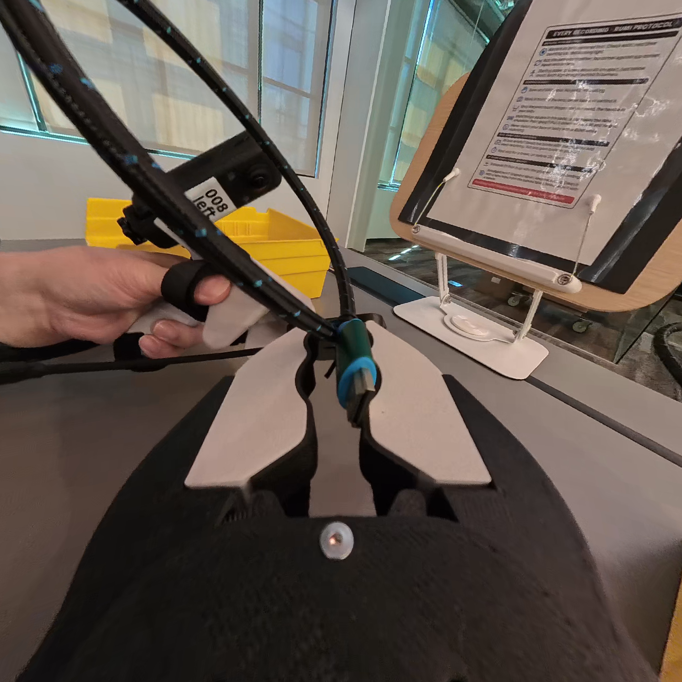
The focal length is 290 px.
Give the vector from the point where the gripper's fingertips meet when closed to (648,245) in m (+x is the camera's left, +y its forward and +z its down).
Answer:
(-0.296, 0.129, -0.085)

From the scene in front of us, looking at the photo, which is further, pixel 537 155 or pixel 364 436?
pixel 537 155

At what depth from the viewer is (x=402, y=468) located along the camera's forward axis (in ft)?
0.218

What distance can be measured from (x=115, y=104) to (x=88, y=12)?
0.437 meters

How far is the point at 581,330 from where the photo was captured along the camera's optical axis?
2563 mm

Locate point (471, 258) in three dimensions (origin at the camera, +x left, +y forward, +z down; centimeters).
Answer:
(-17.0, 37.2, -10.7)

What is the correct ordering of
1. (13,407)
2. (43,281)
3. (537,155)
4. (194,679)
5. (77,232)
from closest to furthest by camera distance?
(194,679), (43,281), (13,407), (537,155), (77,232)

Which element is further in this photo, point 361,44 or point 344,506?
point 361,44

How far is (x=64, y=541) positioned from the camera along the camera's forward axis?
0.159 meters

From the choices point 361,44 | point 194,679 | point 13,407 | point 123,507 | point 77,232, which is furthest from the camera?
point 361,44

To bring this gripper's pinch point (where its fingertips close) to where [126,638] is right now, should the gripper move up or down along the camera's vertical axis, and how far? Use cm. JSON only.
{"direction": "down", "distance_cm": 4.8}

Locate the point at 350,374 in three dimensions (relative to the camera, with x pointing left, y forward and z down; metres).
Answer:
(-0.003, 0.092, 0.011)

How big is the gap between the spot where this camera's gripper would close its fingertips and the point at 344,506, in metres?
0.137

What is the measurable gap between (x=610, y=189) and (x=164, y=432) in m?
0.478

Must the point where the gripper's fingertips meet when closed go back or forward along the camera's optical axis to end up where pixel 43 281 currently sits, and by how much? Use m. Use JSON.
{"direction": "forward", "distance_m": 0.021}

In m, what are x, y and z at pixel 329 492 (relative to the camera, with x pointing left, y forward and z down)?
(0.009, 0.209, 0.111)

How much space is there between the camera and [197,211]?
60mm

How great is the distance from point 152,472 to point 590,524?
308 mm

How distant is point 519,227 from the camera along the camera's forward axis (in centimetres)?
33.9

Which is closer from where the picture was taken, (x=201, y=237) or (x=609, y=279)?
(x=201, y=237)

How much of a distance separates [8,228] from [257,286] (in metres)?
2.936

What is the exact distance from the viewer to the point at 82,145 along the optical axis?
6.394 feet

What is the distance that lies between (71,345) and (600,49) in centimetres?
60.9

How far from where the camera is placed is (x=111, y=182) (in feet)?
7.000

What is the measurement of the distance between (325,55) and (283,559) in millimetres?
3931

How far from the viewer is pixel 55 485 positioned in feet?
0.595

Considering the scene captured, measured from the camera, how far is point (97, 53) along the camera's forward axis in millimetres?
1842
